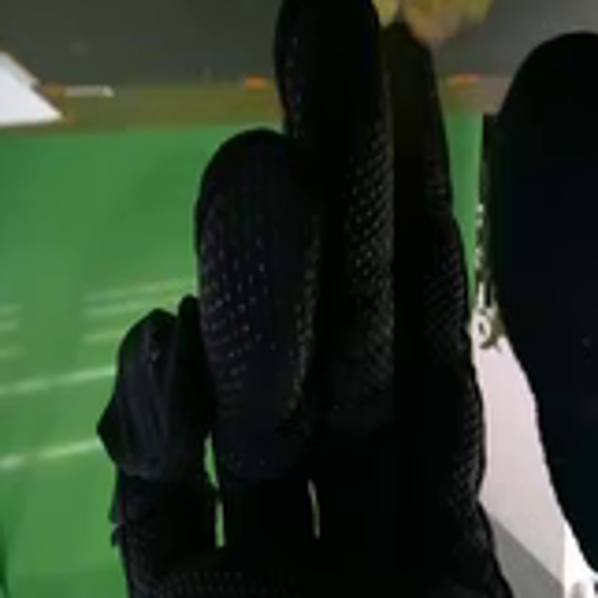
Prompt: The spot at (46, 325) closer than 700 millimetres to the lens?
[a] Yes [b] No
Response: b

Prompt: The spot at (53, 161) from the spot at (61, 150), distance?
[a] 25 millimetres [b] 105 millimetres [c] 52 millimetres
Response: a

Prompt: How far into the scene is the spot at (24, 169), counting from the camera?
[a] 301 millimetres [b] 575 millimetres [c] 2101 millimetres [d] 1099 millimetres
Response: d

Prompt: Tell me the distance between the camera and the spot at (180, 269).
[a] 1232 millimetres [b] 2395 millimetres
Response: a

Prompt: Give me the depth of the spot at (16, 477).
[a] 7479 millimetres [b] 1146 millimetres [c] 4001 millimetres [d] 2141 millimetres
Response: b

Prompt: What's the as-the-crow-flies distance from the spot at (16, 477) to the spot at (46, 325)?
[a] 150 millimetres [b] 705 millimetres [c] 251 millimetres [d] 420 millimetres
Response: c

Prompt: The spot at (5, 533) and the spot at (180, 269): distance?
[a] 620 millimetres [b] 343 millimetres
Response: a

